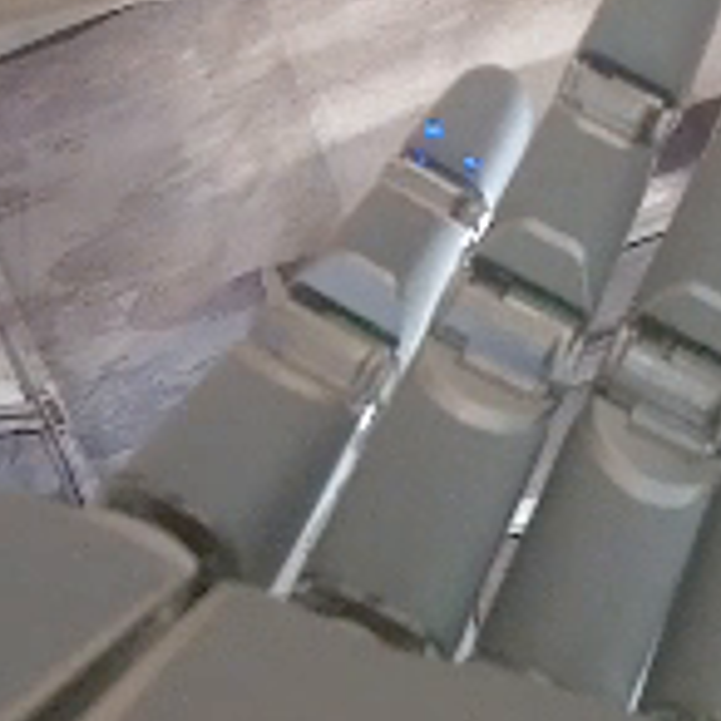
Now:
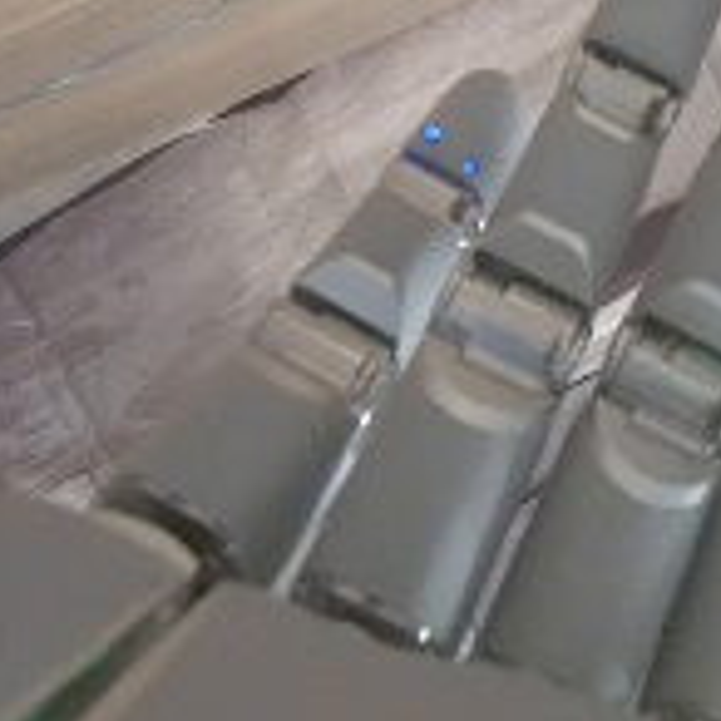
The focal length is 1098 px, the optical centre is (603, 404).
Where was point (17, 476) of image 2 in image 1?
out of view
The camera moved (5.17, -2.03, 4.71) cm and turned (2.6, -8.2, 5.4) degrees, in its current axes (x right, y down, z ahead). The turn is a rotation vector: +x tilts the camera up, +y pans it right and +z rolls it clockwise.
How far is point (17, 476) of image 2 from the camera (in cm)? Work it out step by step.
In image 1: out of view, so can't triangulate
Estimated depth ≈ 74.9 cm
